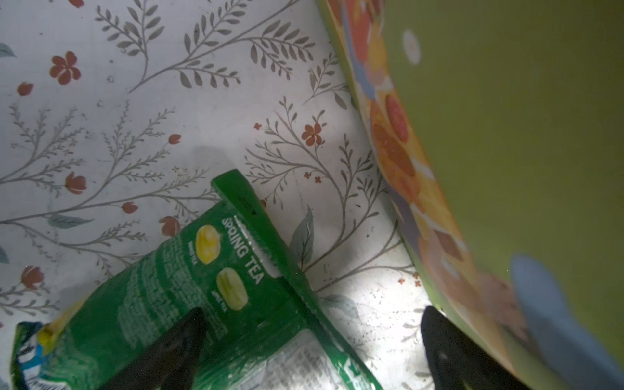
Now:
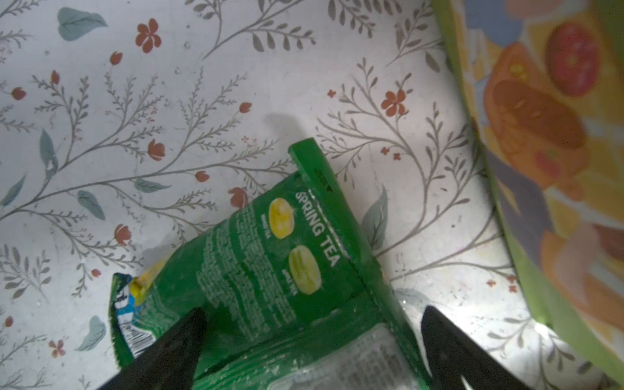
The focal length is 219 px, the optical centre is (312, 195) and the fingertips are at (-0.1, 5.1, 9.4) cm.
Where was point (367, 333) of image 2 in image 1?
[292, 340]
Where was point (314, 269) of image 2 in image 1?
[240, 287]
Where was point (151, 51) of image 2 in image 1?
[68, 83]
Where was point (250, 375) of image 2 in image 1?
out of view
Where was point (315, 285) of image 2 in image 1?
[242, 302]
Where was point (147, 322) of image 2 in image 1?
[58, 373]
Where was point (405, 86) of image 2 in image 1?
[320, 120]
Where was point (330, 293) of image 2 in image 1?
[257, 308]
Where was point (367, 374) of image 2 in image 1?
[293, 378]
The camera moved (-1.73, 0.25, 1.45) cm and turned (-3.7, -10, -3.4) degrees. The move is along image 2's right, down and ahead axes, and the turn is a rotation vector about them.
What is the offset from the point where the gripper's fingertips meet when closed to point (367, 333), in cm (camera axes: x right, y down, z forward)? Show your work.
Match in image 1: (292, 340)
Lens distortion: small
With the camera's turn undone = (292, 340) rotated by (3.7, 10, 3.4) degrees = (323, 320)
Shift in x = 323 - 367 = -44 px
Pixels from centre = 323 - 312 = 11 px
Depth = (focal length × move right - pixels from centre × move ahead) / shift = (219 × (-1.73) - 11 × 1.45) / (-44) = (-378.87 - 15.95) / (-44) = -394.82 / (-44) = 9.0 cm
Right of the camera ≈ 2.3 cm
Down from the camera ≈ 5.3 cm
Offset = (right, down, depth) - fingertips = (2.3, 5.3, 9.0) - (-0.1, 5.1, 9.4) = (2.4, 0.2, -0.4) cm
Between the fingers? maybe
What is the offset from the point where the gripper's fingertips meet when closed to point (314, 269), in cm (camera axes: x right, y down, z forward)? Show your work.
Match in image 1: (240, 287)
Lens distortion: small
With the camera's turn undone = (240, 287) rotated by (3.7, 10, 3.4) degrees = (277, 264)
Shift in x = 277 - 314 = -37 px
Pixels from centre = 277 - 312 = -35 px
Depth = (focal length × move right - pixels from centre × move ahead) / shift = (219 × (-1.73) - (-35) × 1.45) / (-37) = (-378.87 - (-50.75)) / (-37) = -328.12 / (-37) = 8.9 cm
Right of the camera ≈ 0.1 cm
Down from the camera ≈ 2.8 cm
Offset = (right, down, depth) - fingertips = (0.1, 2.8, 8.9) - (-0.1, 5.1, 9.4) = (0.2, -2.3, -0.5) cm
Between the fingers? no
